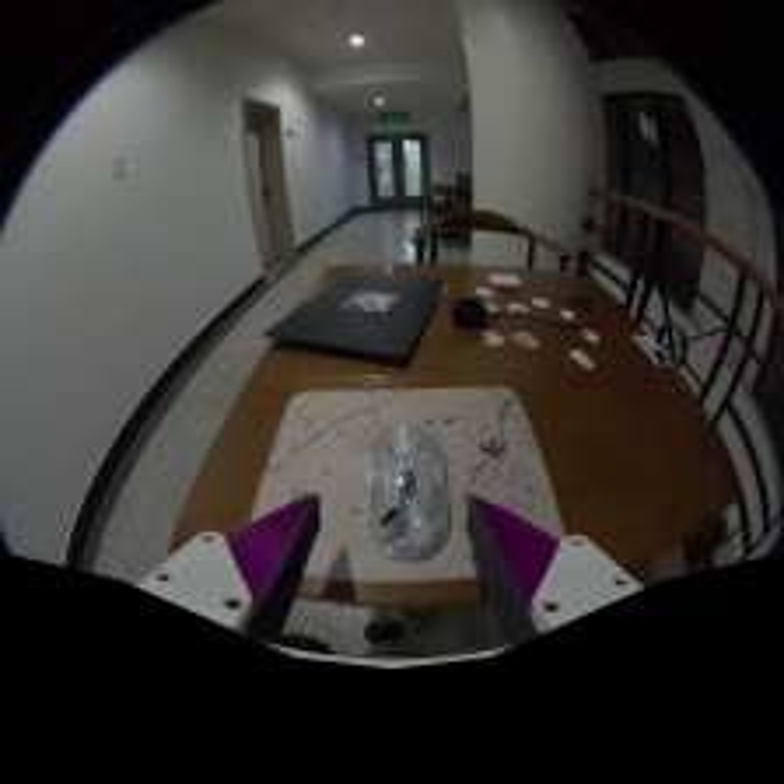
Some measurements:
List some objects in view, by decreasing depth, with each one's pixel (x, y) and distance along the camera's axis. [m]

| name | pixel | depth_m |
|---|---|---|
| wooden chair | [439, 201] | 3.990 |
| wooden chair | [477, 218] | 1.244 |
| black laptop | [376, 316] | 0.476 |
| black cube device | [467, 313] | 0.448 |
| beige mouse pad | [491, 446] | 0.286 |
| transparent computer mouse | [407, 477] | 0.242 |

